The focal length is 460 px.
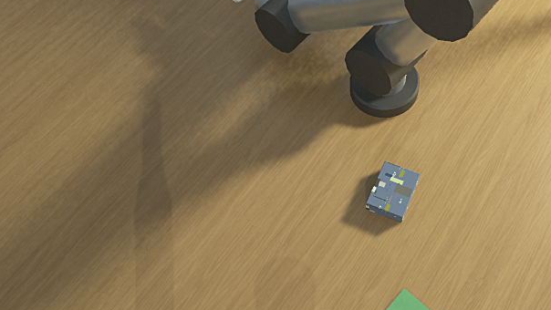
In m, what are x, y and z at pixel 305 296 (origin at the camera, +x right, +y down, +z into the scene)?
(0.048, 0.226, 0.728)

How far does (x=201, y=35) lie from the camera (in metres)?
1.04

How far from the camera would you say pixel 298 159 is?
2.784 ft

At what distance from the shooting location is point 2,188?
36.39 inches

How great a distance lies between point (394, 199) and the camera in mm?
751

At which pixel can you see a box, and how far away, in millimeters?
(392, 191), 758 millimeters

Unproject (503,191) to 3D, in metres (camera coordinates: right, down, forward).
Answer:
(0.387, 0.061, 0.755)

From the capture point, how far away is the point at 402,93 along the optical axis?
0.84 m

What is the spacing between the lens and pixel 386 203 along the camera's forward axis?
75.0cm

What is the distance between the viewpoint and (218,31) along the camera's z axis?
1.04m

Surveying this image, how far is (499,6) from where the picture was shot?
3.098 ft

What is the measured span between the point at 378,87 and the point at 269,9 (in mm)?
245
